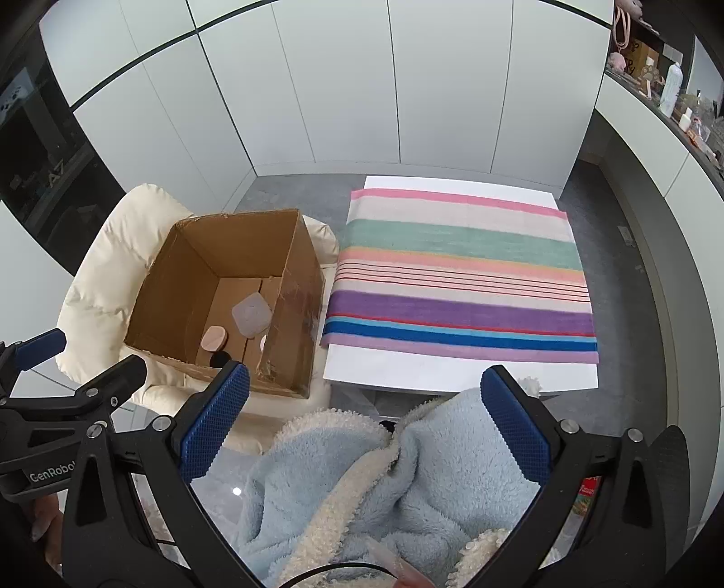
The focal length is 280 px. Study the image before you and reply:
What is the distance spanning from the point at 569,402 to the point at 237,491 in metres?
1.254

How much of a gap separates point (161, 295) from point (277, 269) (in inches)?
10.42

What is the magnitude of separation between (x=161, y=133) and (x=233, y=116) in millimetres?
498

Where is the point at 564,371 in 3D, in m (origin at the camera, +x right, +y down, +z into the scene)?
(0.378, 0.162, 0.412)

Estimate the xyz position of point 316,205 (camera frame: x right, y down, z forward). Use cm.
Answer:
(-23.8, -40.2, 136.1)

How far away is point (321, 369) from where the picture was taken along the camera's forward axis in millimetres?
528

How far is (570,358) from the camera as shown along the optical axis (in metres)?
0.421

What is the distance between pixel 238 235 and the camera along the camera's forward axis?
50.6 centimetres

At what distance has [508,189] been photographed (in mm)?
658

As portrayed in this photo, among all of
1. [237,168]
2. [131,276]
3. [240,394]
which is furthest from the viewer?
[237,168]

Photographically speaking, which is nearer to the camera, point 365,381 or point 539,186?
point 365,381

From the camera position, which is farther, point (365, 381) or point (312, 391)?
point (312, 391)

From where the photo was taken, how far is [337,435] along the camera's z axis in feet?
1.147

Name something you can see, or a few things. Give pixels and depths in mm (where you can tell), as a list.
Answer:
- light blue fleece [362,489]: 281 mm
- pink compact [214,338]: 546 mm
- open cardboard box [294,317]: 426 mm
- white table [453,376]: 447 mm
- striped cloth [462,281]: 536 mm
- cream padded chair [100,281]

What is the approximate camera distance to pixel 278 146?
1.367 meters

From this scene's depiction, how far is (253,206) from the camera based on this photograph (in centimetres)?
143.4

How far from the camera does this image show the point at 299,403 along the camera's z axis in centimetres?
49.5

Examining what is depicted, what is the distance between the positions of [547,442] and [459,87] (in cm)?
124.7
